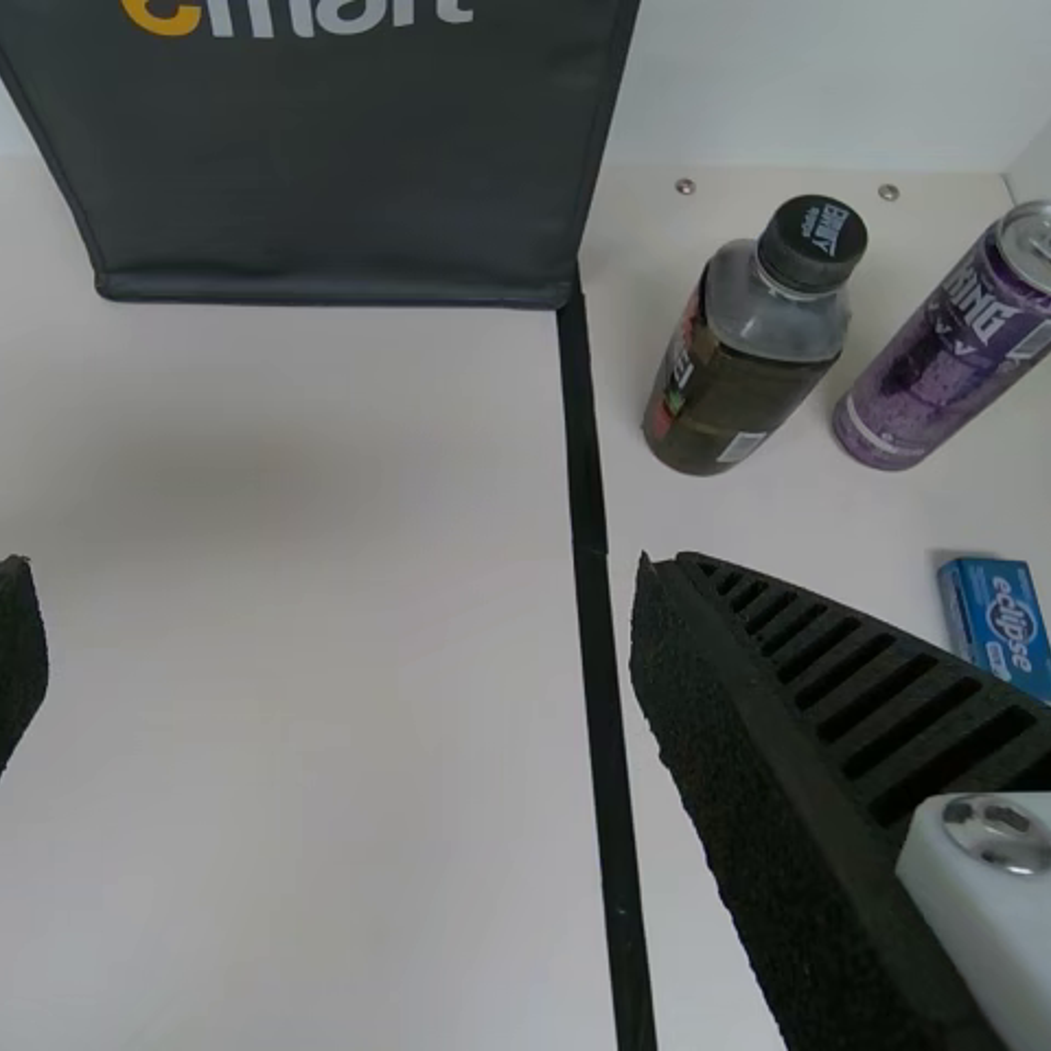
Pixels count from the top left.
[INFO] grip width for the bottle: 6.9 centimetres
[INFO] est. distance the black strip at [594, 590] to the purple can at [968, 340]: 21.2 centimetres
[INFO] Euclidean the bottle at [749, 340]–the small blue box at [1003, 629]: 21.0 centimetres
